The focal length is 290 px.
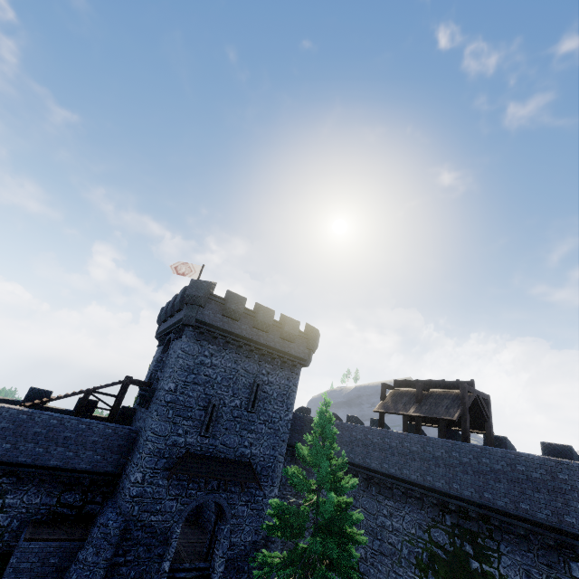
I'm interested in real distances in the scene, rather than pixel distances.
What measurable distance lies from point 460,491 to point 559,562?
388 cm

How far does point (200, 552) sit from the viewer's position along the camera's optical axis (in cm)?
1908

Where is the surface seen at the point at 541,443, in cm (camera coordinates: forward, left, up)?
(1633, -1421, -870)

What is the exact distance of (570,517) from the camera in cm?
1160

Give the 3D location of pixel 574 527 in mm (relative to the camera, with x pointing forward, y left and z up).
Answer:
(11430, -11233, -9412)

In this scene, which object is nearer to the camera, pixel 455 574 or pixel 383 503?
pixel 455 574

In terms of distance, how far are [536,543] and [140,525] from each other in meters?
19.1

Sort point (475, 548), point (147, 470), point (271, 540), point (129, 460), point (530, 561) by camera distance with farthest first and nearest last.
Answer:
point (271, 540)
point (129, 460)
point (147, 470)
point (475, 548)
point (530, 561)

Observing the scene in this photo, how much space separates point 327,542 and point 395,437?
9.09 metres

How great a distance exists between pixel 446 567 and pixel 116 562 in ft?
54.5

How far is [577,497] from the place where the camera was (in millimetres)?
11664

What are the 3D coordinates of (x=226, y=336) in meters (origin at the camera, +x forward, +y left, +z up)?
(20.75, 4.51, -3.40)

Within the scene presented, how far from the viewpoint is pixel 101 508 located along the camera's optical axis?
55.7 ft

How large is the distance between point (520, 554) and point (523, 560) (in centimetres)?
20

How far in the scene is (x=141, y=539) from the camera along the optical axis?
1552cm

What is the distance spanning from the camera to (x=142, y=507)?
16.0m

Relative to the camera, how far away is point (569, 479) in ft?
39.5

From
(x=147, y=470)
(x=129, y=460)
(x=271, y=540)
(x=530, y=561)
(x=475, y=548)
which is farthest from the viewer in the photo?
(x=271, y=540)

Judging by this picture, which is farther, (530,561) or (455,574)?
(455,574)

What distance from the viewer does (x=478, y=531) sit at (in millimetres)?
13992

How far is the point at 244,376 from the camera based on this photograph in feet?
69.3

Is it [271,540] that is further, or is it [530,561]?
[271,540]

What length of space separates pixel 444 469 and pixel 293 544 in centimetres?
1460
